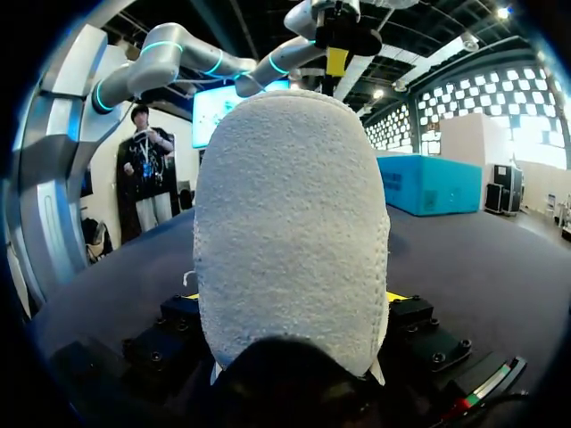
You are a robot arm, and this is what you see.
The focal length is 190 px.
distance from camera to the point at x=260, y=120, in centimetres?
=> I'd estimate 5 centimetres.
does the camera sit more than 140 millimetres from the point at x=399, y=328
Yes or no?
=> no
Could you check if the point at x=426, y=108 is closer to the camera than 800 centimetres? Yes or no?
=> yes
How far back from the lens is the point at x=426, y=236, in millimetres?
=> Roughly 259 millimetres from the viewpoint.
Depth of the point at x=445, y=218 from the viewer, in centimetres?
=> I'd estimate 34 centimetres.
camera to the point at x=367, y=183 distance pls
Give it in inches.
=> I'd estimate 2 inches.
